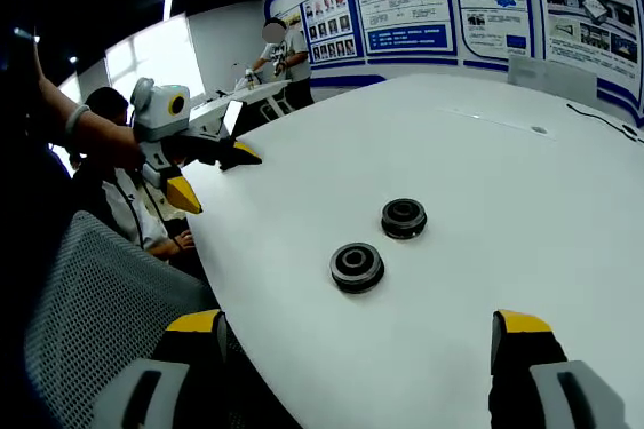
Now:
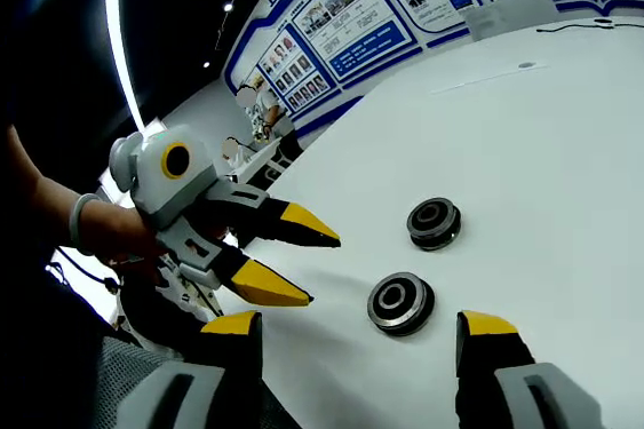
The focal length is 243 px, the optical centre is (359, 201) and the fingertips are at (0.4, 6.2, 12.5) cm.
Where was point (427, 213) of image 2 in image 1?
[402, 208]
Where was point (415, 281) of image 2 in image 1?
[375, 255]
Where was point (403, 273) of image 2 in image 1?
[367, 245]
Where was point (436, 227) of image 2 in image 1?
[405, 221]
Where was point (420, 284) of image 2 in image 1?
[377, 258]
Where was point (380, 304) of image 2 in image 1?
[342, 261]
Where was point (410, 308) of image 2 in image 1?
[365, 273]
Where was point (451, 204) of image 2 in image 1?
[423, 210]
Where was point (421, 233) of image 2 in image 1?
[391, 221]
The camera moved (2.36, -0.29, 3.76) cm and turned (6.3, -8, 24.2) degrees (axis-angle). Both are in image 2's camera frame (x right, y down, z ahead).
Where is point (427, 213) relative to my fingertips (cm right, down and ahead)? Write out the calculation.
Same point in image 1: (402, 208)
Lens distortion: too large to triangulate
Depth by eye ≈ 19.0 cm
Right of the camera ≈ 5.5 cm
Down from the camera ≈ 1.0 cm
From the fingertips = (right, down, depth) - fingertips = (5.5, 1.0, 19.0) - (0.4, 6.2, 12.5) = (5.1, -5.2, 6.5) cm
Between the fingers? no
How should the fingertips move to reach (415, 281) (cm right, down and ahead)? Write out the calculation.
Same point in image 1: (375, 255)
Lens distortion: too large to triangulate
Depth by eye ≈ 14.5 cm
Right of the camera ≈ 3.6 cm
Down from the camera ≈ 5.1 cm
From the fingertips = (right, down, depth) - fingertips = (3.6, 5.1, 14.5) - (0.4, 6.2, 12.5) = (3.2, -1.1, 2.0) cm
Between the fingers? no
